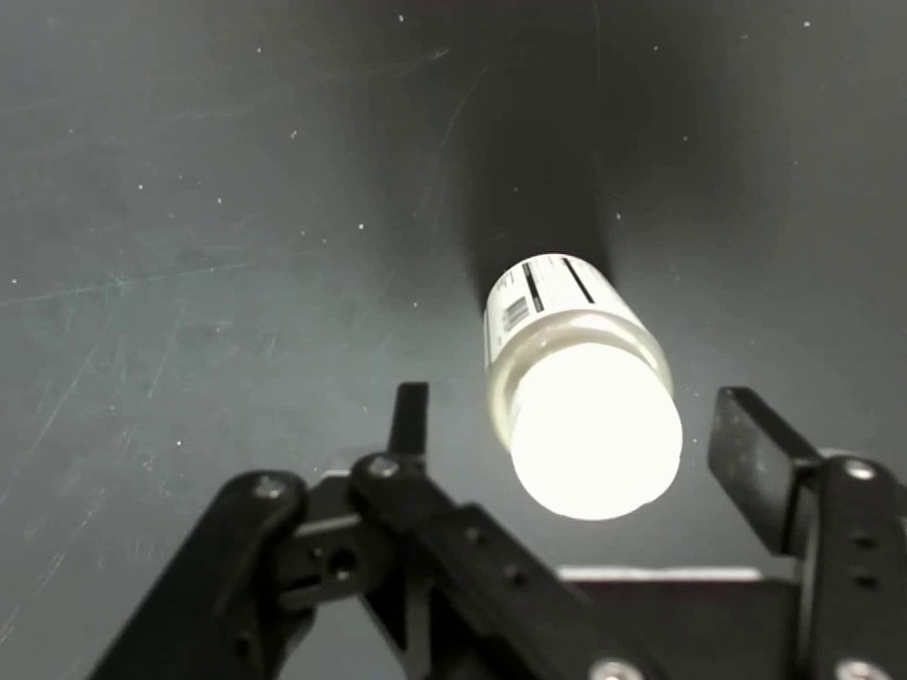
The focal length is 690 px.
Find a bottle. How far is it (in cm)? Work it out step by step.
Location: (583, 388)
Edges: (488, 406), (668, 366)
Apparent size = sqrt((668 - 488)^2 + (406 - 366)^2) = 184 px
True size ≈ 4.8 cm
Distance = focal length * true size / apparent size = 690 * 4.8 / 184 = 18.0 cm
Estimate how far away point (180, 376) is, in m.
0.28
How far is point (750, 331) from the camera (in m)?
0.27
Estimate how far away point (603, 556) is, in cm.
30.0
